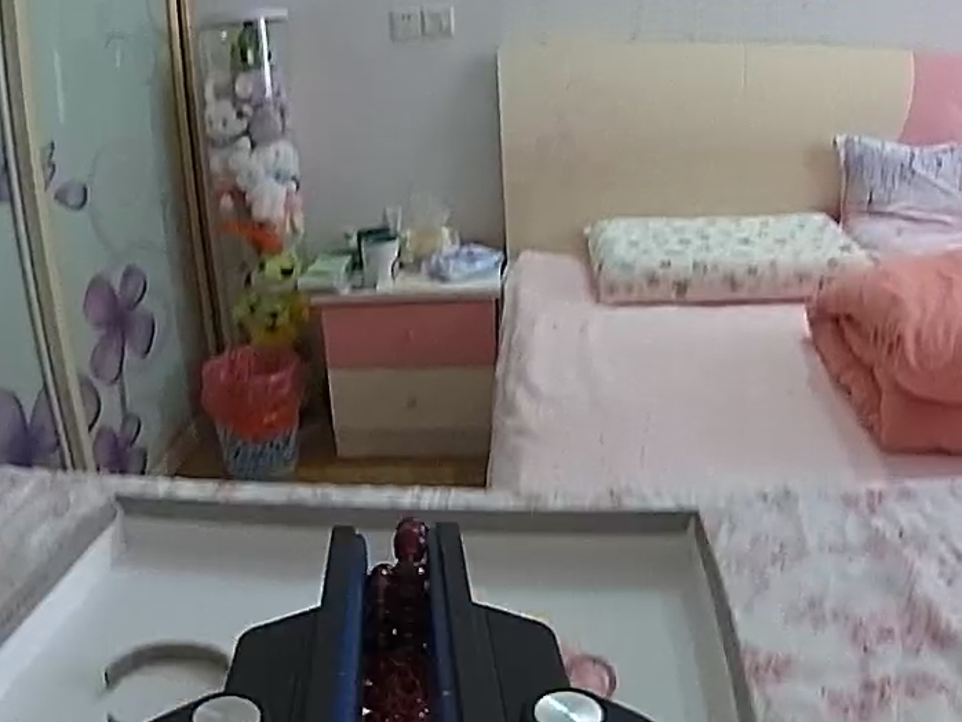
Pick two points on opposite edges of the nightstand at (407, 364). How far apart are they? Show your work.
Physical size ≈ 46.8 cm
Edge pixels: (406, 276), (410, 455)
Apparent size = √((410 - 406)² + (455 - 276)²) = 179 px
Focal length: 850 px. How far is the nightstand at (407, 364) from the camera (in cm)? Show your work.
Depth = focal length × physical size / apparent size = 850 × 46.8 / 179 = 222.2 cm
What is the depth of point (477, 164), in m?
2.311
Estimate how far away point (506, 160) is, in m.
2.221
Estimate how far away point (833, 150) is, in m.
2.059
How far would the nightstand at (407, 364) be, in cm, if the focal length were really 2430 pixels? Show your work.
Depth = focal length × physical size / apparent size = 2430 × 46.8 / 179 = 635.3 cm
